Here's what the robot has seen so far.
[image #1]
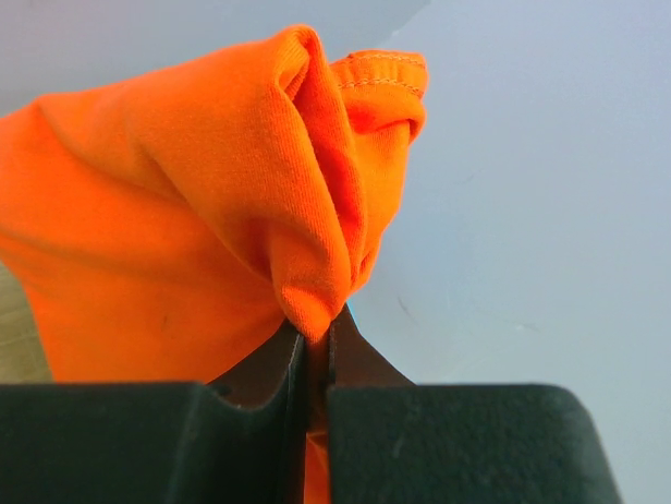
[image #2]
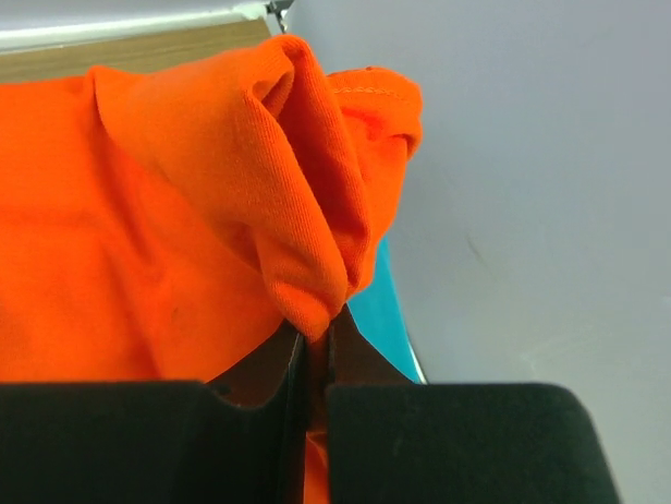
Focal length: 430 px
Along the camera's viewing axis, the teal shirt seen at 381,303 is 285mm out.
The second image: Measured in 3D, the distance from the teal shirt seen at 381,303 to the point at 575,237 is 130mm.
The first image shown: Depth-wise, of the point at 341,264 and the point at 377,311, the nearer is the point at 341,264.
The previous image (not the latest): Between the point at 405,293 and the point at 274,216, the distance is 393mm.
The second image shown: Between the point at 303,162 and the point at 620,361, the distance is 269mm.
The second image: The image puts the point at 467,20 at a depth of 268mm.
